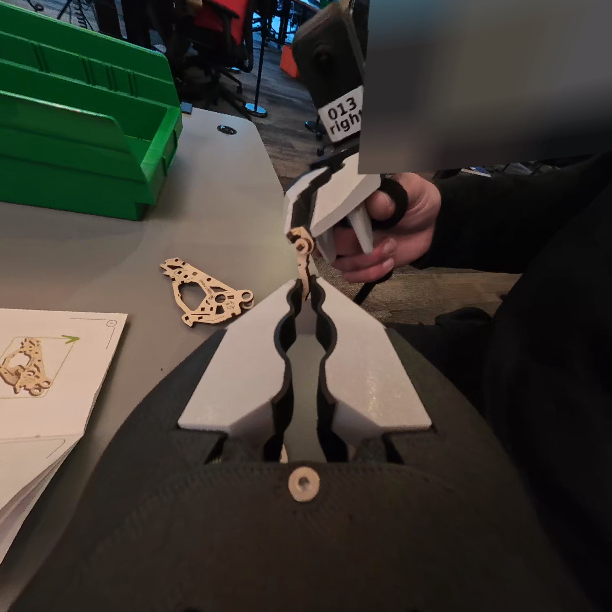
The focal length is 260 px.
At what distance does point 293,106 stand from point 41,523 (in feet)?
12.431

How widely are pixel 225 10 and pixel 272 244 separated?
213.6 centimetres

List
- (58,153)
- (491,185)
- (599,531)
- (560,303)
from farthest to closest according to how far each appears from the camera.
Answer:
(491,185) → (58,153) → (560,303) → (599,531)

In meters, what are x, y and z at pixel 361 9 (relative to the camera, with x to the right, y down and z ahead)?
(0.358, -1.922, 1.664)

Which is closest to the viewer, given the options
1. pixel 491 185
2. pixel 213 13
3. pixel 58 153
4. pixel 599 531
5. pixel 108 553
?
pixel 108 553

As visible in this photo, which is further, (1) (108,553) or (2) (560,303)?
(2) (560,303)

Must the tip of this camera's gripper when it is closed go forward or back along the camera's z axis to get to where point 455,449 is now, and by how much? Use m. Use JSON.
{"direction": "back", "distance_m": 0.093}

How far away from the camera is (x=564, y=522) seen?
156 millimetres

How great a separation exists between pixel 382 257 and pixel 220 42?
241.1cm

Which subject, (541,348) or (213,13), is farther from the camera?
(213,13)

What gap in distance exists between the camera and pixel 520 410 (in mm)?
188

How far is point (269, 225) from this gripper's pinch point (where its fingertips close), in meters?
0.213

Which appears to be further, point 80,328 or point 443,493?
point 80,328

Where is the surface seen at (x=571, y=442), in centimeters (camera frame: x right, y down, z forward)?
(16.3, 8.3, 15.7)

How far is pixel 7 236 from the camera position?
0.730ft

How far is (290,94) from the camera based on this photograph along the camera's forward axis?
10.775 ft

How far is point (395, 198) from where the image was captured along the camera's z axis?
0.170 metres

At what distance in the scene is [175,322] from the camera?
21.9cm

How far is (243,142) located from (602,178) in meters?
0.483

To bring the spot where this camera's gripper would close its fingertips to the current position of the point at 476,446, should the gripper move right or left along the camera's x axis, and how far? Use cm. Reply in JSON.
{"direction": "right", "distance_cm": 3.9}

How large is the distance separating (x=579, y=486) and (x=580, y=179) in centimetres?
27.1

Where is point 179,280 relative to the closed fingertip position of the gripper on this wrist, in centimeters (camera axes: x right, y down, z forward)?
(-11.6, -0.8, 8.5)

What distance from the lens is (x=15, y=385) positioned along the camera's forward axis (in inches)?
6.18

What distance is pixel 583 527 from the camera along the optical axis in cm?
14.8

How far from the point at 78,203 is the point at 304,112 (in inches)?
138.39

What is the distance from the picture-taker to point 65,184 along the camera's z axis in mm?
232

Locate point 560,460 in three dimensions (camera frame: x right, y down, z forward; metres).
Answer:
(0.159, 0.097, 0.161)
